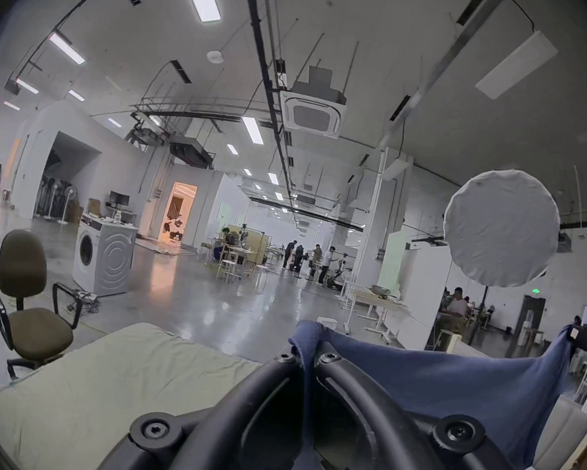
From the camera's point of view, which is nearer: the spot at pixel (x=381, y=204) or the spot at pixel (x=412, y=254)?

spot at pixel (x=412, y=254)

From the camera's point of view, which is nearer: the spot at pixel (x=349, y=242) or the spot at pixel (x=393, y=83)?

spot at pixel (x=393, y=83)

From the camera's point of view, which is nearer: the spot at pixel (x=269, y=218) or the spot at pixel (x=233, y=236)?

spot at pixel (x=233, y=236)

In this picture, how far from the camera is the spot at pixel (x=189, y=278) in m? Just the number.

4.10

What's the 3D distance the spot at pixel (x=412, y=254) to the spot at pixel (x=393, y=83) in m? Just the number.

3.86

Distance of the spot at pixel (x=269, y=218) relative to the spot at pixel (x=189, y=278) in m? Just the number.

4.40

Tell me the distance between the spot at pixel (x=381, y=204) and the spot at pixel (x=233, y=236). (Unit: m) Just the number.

4.74

